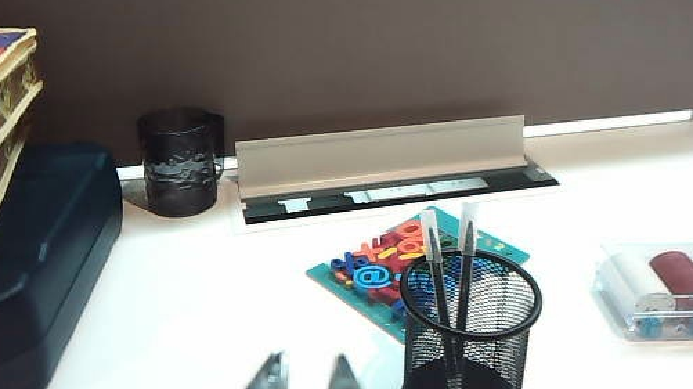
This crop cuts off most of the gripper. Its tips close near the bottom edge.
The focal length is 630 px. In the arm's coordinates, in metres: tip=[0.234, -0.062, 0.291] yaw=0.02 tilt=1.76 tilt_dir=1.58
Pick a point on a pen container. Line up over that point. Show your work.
Pen container: at (466, 349)
Spot straight below the gripper: below the picture
Offset right in the picture ≈ 0.060 m
Offset up in the picture ≈ 0.233 m
Picture right, in the arm's axes = (cos(yaw), sin(yaw)) = (cos(0.02), sin(0.02)) = (1.000, 0.020)
Picture up, in the arm's axes = (-sin(yaw), cos(yaw)) = (-0.020, 1.000)
Move = offset right * picture right + offset up * picture up = 0.060 * (1.000, 0.020) + 0.233 * (-0.020, 1.000) = (0.055, 0.234) m
Goal = tip + move = (0.234, -0.062) + (0.055, 0.234) = (0.289, 0.172) m
Length of the move = sqrt(0.055^2 + 0.234^2) = 0.240 m
Lined up before moving (within 0.02 m)? 0.240 >= 0.02, so no
